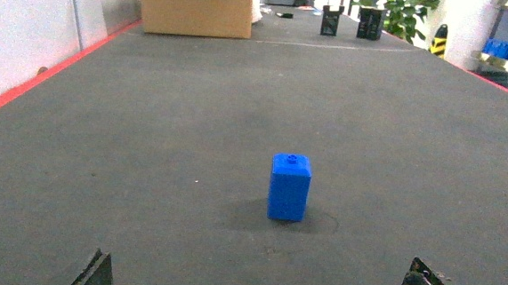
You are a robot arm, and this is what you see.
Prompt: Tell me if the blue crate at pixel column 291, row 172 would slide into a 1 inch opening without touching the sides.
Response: No.

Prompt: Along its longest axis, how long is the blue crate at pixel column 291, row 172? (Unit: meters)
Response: Roughly 0.081 meters.

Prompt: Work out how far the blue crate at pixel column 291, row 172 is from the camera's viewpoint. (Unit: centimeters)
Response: Roughly 41.3 centimeters.

